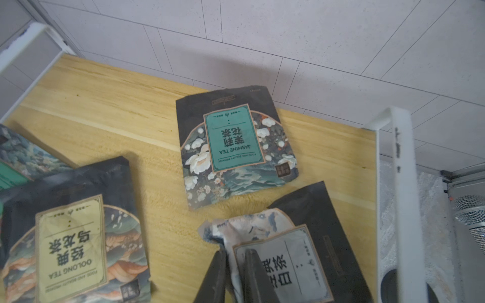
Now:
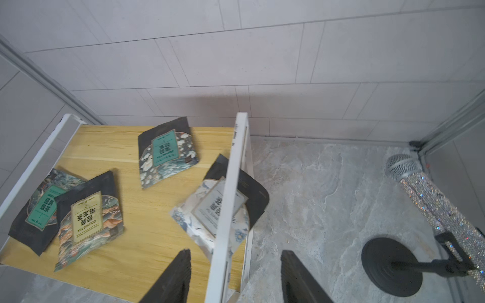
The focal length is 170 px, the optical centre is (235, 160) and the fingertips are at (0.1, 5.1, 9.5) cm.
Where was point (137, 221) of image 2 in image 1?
[179, 276]
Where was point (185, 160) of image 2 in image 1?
[276, 171]
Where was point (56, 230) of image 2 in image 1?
[1, 266]
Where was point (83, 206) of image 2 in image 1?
[64, 222]
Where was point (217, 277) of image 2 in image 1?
out of view
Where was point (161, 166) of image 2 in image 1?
[231, 173]
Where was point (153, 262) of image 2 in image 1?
out of view
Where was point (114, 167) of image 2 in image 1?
[129, 150]
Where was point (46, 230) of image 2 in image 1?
out of view
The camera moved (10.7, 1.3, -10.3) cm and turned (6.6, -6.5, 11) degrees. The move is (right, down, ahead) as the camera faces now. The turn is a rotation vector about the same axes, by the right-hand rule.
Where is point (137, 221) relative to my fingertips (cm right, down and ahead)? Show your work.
In image 1: (179, 276)
Lens distortion: small
Without the rotation = (179, 276) rotated by (-6.6, 6.5, -11) degrees = (222, 311)
Disparity in y = 311 - 221 = 90 px
Pixels from centre = 311 - 160 = 151 px
Depth = (focal length × move down - pixels from centre × move ahead) / disparity = (170 × 1.3 - 151 × (-10.3)) / 90 = (221 - (-1555.3)) / 90 = 1776.3 / 90 = 19.7 cm
Right of the camera ≈ -11.2 cm
Down from the camera ≈ 6.6 cm
Offset = (right, down, depth) - fingertips = (-11.2, 6.6, 19.7) - (0.1, 5.1, 9.5) = (-11.3, 1.5, 10.2) cm
Would the fingertips close on that exact spot? no
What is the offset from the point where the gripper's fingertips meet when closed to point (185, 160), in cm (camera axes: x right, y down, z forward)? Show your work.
In image 1: (276, 171)
Lens distortion: small
Without the rotation = (276, 171) rotated by (-6.6, 6.5, -11) degrees = (301, 181)
Disparity in x = 301 - 185 = 116 px
Pixels from centre = 301 - 235 = 66 px
Depth = (focal length × move right - pixels from centre × move ahead) / disparity = (170 × 10.7 - 66 × (-10.3)) / 116 = (1819 - (-679.8)) / 116 = 2498.8 / 116 = 21.5 cm
Right of the camera = (x - centre x) × depth / focal length = (185 - 235) × 21.5 / 170 = -6.3 cm
Down from the camera = (y - centre y) × depth / focal length = (160 - 160) × 21.5 / 170 = 0.0 cm
Offset = (right, down, depth) - fingertips = (-6.3, 0.0, 21.5) - (0.1, 5.1, 9.5) = (-6.4, -5.1, 12.0) cm
Would the fingertips close on that exact spot? no
